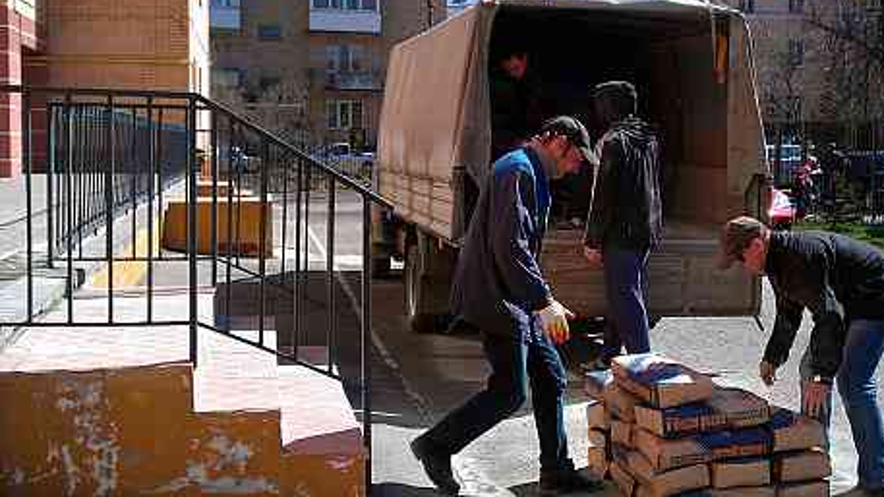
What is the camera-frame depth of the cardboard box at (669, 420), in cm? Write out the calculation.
Edge pixels: (635, 422), (713, 419)
Actual size parallel to the image plane ≈ 34.8 cm
Size in the image = √((713 - 635)² + (422 - 419)²) = 78 px
Focal length ≈ 1210 px
Depth = focal length · actual size / size in the image = 1210 · 34.8 / 78 = 539.8 cm
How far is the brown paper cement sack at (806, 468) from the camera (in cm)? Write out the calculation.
Edge pixels: (773, 470), (830, 462)
Actual size parallel to the image plane ≈ 26.3 cm
Size in the image = √((830 - 773)² + (470 - 462)²) = 58 px
Depth = focal length · actual size / size in the image = 1210 · 26.3 / 58 = 548.7 cm
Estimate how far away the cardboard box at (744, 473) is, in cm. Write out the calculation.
Edge pixels: (710, 475), (771, 471)
Actual size parallel to the image plane ≈ 27.1 cm
Size in the image = √((771 - 710)² + (475 - 471)²) = 61 px
Depth = focal length · actual size / size in the image = 1210 · 27.1 / 61 = 537.6 cm
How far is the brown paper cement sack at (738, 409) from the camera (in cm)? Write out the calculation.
Edge pixels: (707, 404), (770, 404)
Actual size parallel to the image plane ≈ 28.4 cm
Size in the image = 770 - 707 = 63 px
Depth = focal length · actual size / size in the image = 1210 · 28.4 / 63 = 545.5 cm
